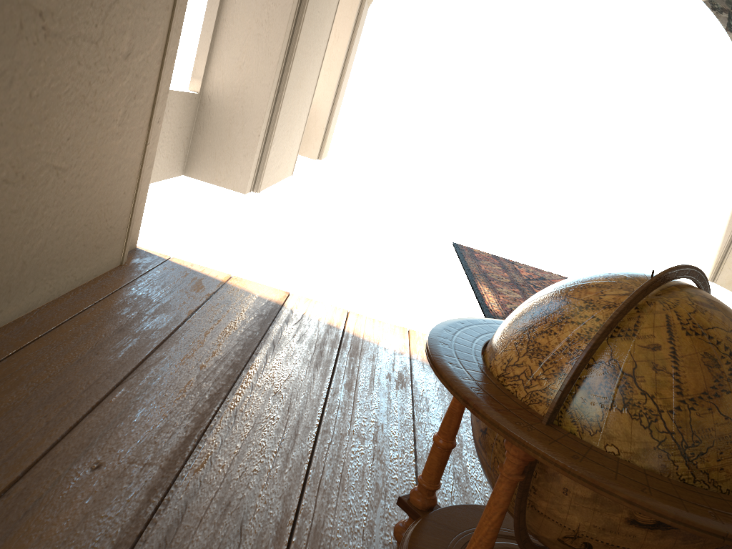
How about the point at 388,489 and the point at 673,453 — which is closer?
the point at 673,453

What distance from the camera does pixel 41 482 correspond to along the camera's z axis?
2.29 metres

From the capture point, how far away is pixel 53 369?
3.04m

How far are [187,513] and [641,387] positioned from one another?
1679mm

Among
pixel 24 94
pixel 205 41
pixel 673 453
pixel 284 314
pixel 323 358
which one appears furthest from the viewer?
pixel 205 41

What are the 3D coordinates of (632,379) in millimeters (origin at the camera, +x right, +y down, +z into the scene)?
(660, 230, 1571)

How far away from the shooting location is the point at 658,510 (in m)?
1.36

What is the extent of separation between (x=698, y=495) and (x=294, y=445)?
6.38ft

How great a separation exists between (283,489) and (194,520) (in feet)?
1.45

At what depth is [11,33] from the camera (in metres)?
2.65

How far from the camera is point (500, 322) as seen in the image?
2.43 m

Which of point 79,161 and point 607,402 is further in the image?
point 79,161

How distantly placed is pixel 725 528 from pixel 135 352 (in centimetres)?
293

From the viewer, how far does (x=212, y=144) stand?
8.75 meters

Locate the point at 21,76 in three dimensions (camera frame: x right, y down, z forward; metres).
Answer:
(-1.53, -0.94, 2.81)

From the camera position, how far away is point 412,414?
3749 mm

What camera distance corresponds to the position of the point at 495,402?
1.64 m

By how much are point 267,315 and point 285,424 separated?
1.51 metres

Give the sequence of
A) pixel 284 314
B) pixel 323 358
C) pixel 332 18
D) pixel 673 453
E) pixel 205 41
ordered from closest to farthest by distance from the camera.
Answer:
pixel 673 453
pixel 323 358
pixel 284 314
pixel 205 41
pixel 332 18

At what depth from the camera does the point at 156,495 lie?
241cm

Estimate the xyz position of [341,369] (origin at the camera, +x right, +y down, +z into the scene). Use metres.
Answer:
(-0.16, 0.53, 4.08)

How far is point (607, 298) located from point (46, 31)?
2.70 m

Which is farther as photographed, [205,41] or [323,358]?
[205,41]
